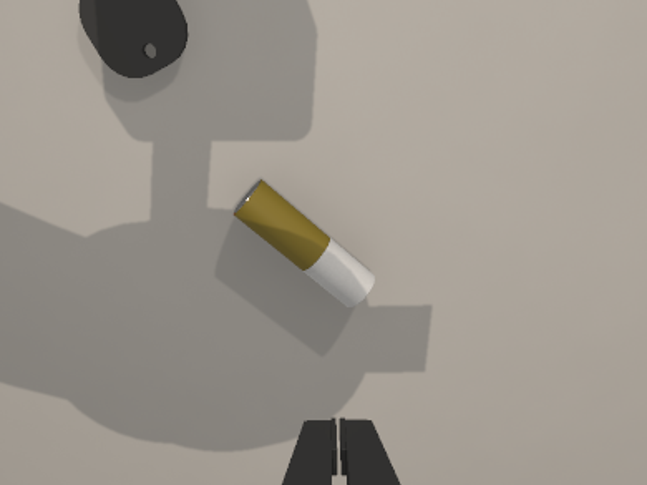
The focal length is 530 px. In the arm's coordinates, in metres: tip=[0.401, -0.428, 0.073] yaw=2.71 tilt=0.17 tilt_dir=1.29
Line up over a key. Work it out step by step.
Key: pixel (133, 30)
Going straight down, the gripper lands at: (330, 318)
Error right in the image ~ -0.055 m
Error up in the image ~ 0.095 m
Image right, in the arm's axes = (cos(yaw), sin(yaw)) = (cos(2.71), sin(2.71)) = (-0.908, 0.418)
Image up, in the arm's axes = (-sin(yaw), cos(yaw)) = (-0.418, -0.908)
Move = error right * image right + error up * image up = -0.055 * (-0.908, 0.418) + 0.095 * (-0.418, -0.908) = (0.010, -0.109) m
Target = tip + move = (0.401, -0.428) + (0.010, -0.109) = (0.411, -0.537) m
Length of the move = sqrt(0.010**2 + (-0.109)**2) = 0.109 m
Lined up before moving (within 0.02 m)? 0.109 >= 0.02, so no
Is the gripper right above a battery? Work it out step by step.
Battery: pixel (304, 244)
Going straight down, the gripper lands at: (330, 318)
Error right in the image ~ -0.008 m
Error up in the image ~ 0.035 m
Image right, in the arm's axes = (cos(yaw), sin(yaw)) = (cos(2.71), sin(2.71)) = (-0.908, 0.418)
Image up, in the arm's axes = (-sin(yaw), cos(yaw)) = (-0.418, -0.908)
Move = error right * image right + error up * image up = -0.008 * (-0.908, 0.418) + 0.035 * (-0.418, -0.908) = (-0.007, -0.035) m
Target = tip + move = (0.401, -0.428) + (-0.007, -0.035) = (0.394, -0.463) m
Length of the move = sqrt((-0.007)**2 + (-0.035)**2) = 0.036 m
Lined up (within 0.02 m)? 0.036 >= 0.02, so no
